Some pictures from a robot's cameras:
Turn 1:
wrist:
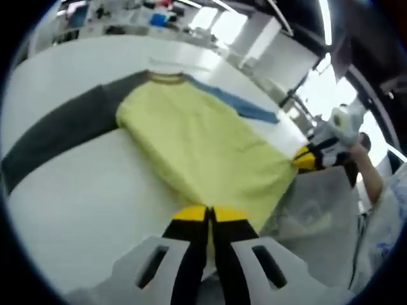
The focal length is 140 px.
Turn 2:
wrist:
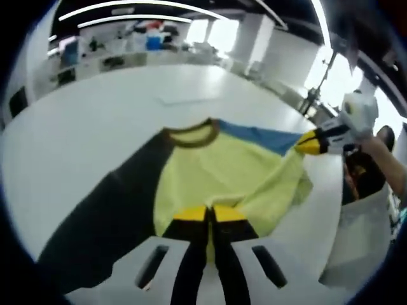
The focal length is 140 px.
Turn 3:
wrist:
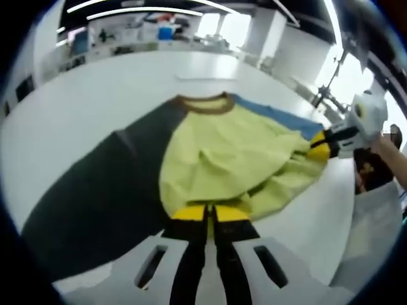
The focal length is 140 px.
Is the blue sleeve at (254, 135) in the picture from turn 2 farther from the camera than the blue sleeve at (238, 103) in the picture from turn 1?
No
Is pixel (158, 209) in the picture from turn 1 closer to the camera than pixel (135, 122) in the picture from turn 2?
Yes
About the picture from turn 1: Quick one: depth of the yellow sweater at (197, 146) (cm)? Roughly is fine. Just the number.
23
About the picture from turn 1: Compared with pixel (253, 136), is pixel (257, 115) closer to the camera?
No
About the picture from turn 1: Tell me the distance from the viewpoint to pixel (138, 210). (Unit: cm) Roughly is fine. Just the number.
14
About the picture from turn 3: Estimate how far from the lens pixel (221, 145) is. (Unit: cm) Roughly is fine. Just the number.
20
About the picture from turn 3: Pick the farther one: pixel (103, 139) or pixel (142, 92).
pixel (142, 92)
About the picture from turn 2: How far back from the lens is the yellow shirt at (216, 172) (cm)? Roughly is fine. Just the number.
23
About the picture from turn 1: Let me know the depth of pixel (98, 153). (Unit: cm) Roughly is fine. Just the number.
15
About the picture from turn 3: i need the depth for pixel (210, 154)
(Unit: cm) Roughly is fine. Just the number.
16
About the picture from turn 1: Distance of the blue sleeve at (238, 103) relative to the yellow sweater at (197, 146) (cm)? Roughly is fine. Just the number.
30
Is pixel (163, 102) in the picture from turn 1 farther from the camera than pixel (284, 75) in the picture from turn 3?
No
